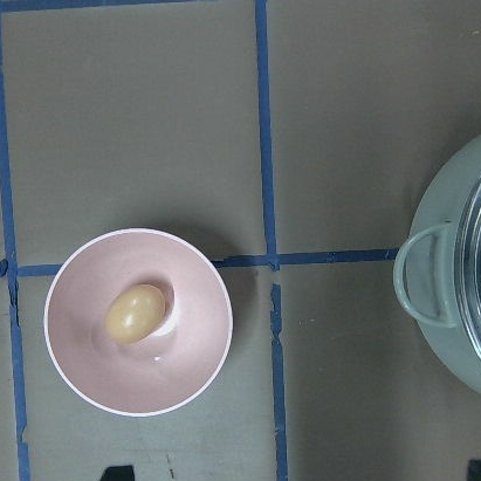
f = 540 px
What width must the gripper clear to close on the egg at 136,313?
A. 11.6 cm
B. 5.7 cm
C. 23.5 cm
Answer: B.
